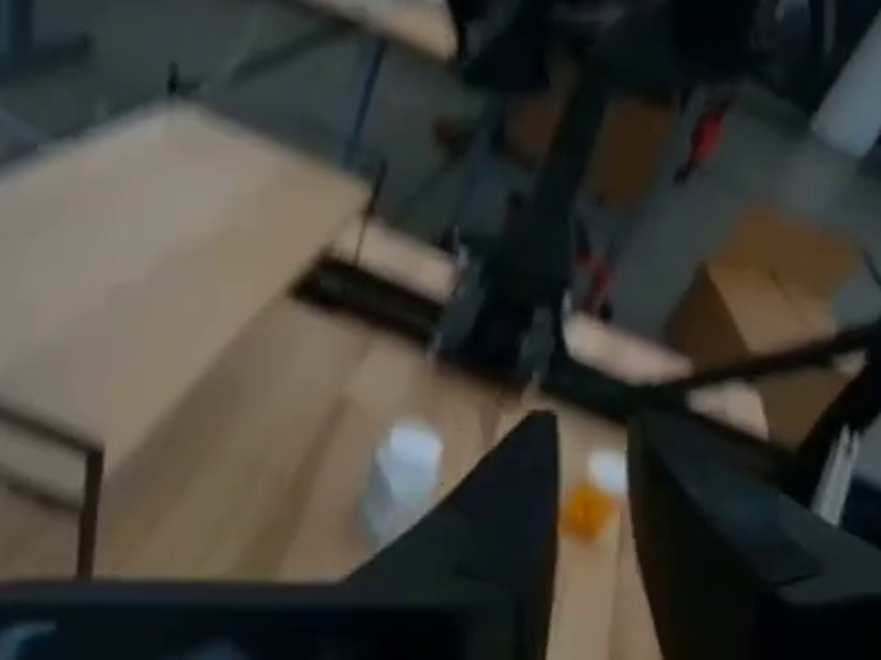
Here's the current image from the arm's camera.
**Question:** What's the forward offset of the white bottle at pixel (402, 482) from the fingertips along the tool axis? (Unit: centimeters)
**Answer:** Roughly 34.3 cm.

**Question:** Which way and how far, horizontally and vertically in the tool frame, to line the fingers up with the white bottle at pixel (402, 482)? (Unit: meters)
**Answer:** You'd move 0.107 m to the left and 0.224 m down.

